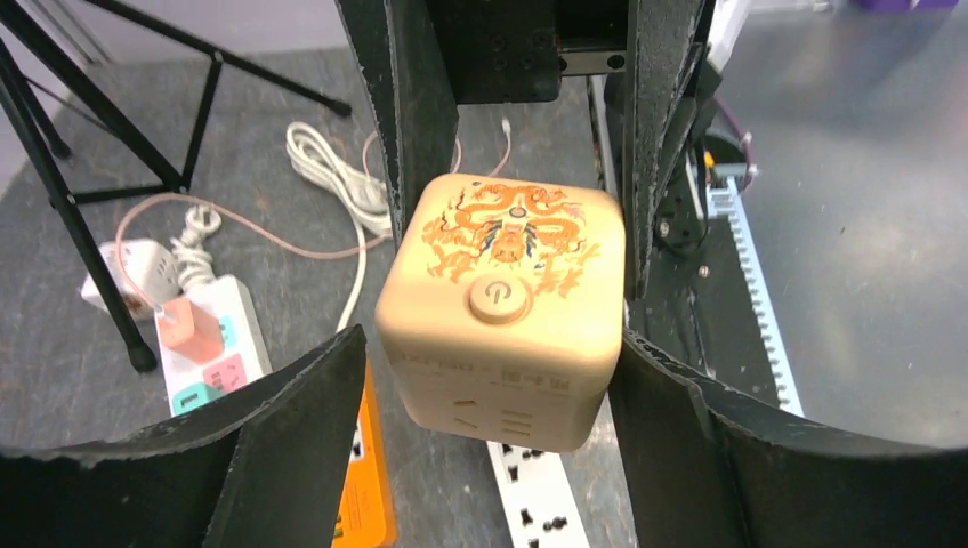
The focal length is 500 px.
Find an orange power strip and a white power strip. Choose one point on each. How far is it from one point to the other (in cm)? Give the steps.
Orange power strip: pixel (364, 520), depth: about 34.7 cm
White power strip: pixel (542, 516), depth: about 33.9 cm
Offset in the image plane: about 12.5 cm
Depth offset = 34.7 - 33.9 = 0.8 cm
Straight-line distance = sqrt(offset in the image plane^2 + depth offset^2) = sqrt(12.5^2 + 0.8^2) = 12.5 cm
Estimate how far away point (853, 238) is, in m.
0.45
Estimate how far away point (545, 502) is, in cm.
34.3
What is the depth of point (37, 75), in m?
0.66
